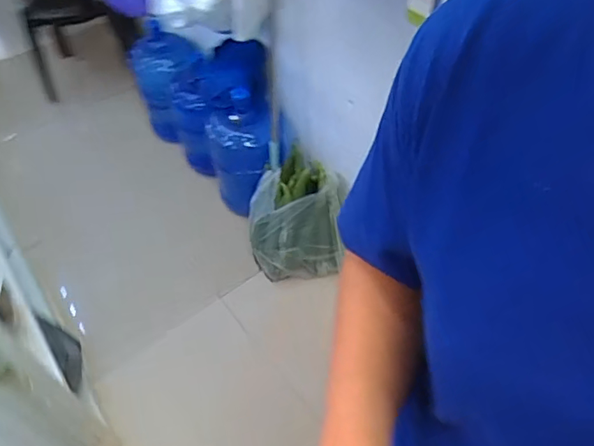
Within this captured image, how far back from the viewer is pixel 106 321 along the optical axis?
1.823 meters

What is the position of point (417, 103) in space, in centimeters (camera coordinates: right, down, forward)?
(6.4, -6.4, 27.1)

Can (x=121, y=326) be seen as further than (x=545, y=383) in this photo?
Yes

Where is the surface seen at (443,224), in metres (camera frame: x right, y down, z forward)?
(0.081, 0.001, 0.280)

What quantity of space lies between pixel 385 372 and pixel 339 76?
3.544 ft

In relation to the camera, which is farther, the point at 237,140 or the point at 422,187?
the point at 237,140

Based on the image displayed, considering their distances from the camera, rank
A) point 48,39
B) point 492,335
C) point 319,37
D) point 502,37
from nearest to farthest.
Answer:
point 502,37, point 492,335, point 319,37, point 48,39

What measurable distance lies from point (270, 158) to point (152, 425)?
907 millimetres

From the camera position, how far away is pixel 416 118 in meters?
0.273

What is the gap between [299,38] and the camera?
1241 mm

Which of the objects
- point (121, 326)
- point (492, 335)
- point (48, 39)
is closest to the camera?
point (492, 335)

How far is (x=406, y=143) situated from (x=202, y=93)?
4.897 ft

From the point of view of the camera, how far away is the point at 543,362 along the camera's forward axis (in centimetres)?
23.9

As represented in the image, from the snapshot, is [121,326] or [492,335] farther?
[121,326]

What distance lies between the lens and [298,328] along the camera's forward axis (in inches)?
69.60

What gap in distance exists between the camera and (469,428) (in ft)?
1.015

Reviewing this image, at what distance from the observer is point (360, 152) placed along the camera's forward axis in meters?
1.509

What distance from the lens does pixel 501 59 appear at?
235 mm

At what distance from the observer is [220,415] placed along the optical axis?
169.3 centimetres

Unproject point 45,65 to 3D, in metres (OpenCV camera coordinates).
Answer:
(-1.264, -0.792, 2.563)

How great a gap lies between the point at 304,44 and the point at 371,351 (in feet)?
3.350

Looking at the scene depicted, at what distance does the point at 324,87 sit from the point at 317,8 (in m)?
0.259

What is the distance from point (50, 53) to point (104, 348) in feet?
5.227
